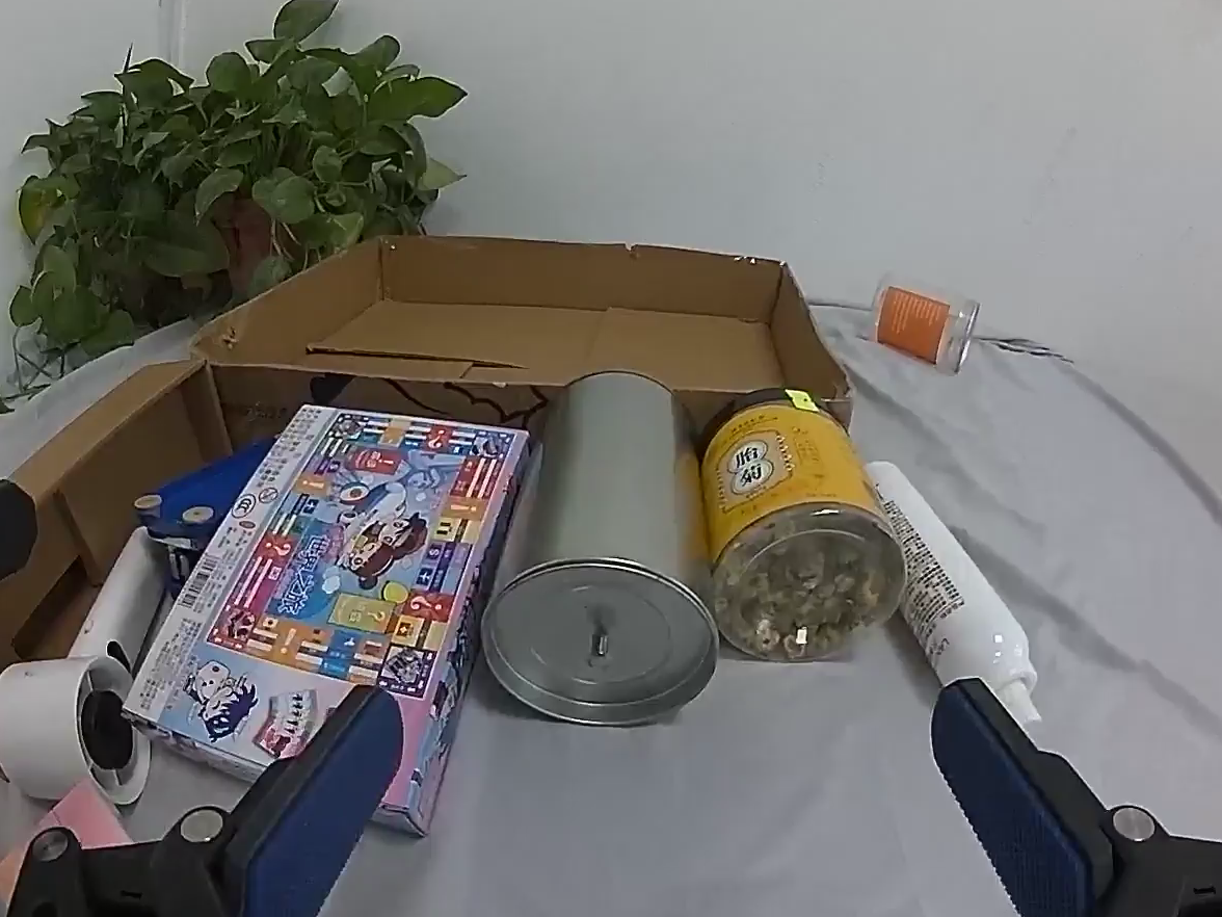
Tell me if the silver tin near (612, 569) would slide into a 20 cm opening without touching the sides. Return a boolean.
true

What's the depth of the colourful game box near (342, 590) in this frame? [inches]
8.8 in

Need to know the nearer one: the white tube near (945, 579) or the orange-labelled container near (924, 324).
the white tube

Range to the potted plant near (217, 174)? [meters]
0.423 m

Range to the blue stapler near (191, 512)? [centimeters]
23.2 cm

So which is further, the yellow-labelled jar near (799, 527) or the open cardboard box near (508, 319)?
the open cardboard box

